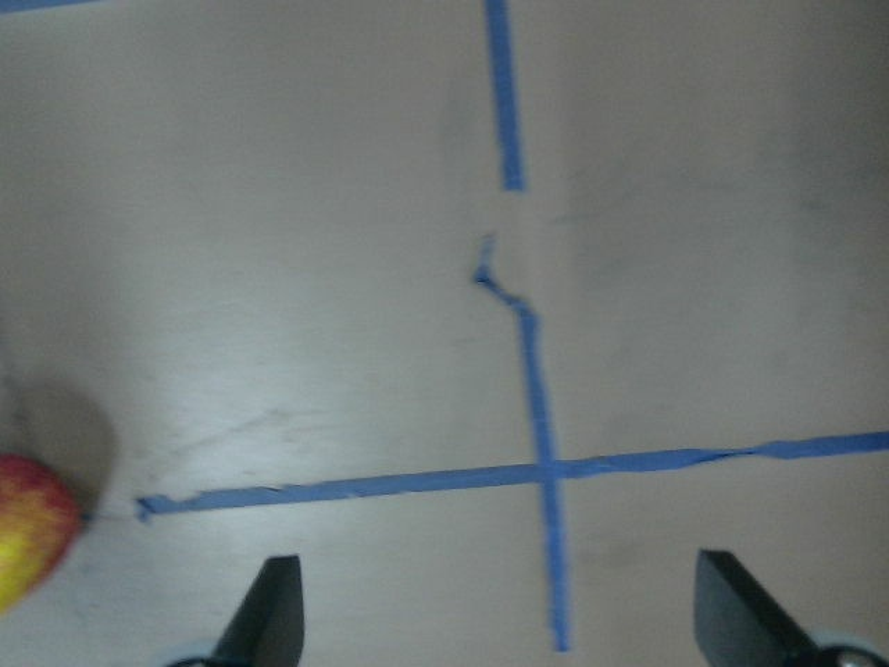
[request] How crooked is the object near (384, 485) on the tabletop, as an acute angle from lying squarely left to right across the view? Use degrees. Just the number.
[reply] 7
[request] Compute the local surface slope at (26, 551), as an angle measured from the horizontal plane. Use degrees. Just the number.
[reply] 68
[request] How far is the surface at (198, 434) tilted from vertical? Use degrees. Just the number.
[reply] 90
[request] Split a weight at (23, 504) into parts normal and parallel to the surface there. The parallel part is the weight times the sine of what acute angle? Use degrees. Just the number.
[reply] 84
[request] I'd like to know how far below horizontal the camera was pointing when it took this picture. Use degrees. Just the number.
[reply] 77
